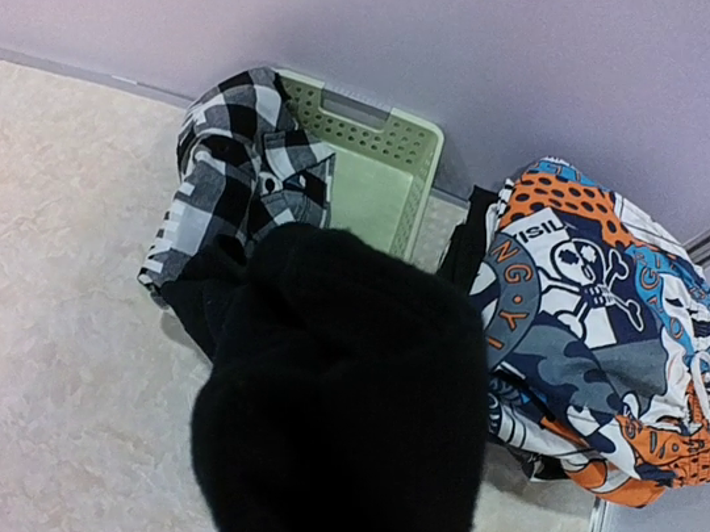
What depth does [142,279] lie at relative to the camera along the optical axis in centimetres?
33.0

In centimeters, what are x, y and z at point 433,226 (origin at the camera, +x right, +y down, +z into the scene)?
(9.2, -4.7, 52.3)

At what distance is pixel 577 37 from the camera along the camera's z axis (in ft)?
1.055

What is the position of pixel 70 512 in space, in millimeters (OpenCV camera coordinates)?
(-270, 229, 318)

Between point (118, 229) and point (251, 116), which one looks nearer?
point (251, 116)

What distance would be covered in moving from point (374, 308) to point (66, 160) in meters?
0.535

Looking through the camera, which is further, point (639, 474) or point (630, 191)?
point (630, 191)

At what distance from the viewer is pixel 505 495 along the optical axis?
0.404 metres

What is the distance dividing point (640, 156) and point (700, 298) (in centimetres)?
16.4

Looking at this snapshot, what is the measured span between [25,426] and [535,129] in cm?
60.0

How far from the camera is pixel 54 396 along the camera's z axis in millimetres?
360

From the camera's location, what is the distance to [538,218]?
12.96 inches

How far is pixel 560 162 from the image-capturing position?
0.407 metres

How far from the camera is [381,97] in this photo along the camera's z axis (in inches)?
18.18

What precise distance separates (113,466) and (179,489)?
0.219 ft

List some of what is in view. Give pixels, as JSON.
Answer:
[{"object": "black cloth", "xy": [346, 407]}]

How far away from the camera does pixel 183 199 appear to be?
33.7 centimetres

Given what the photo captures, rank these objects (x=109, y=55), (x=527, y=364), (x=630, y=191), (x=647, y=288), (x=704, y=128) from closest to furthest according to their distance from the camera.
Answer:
(x=527, y=364) → (x=647, y=288) → (x=704, y=128) → (x=630, y=191) → (x=109, y=55)
